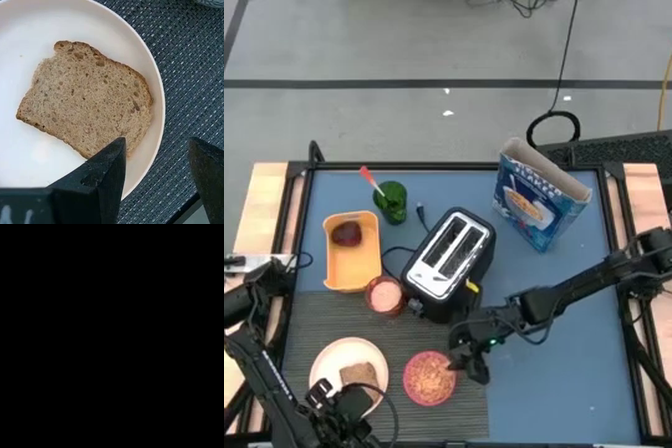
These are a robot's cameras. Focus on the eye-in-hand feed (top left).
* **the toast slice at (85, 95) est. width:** 11 cm
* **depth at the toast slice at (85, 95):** 18 cm
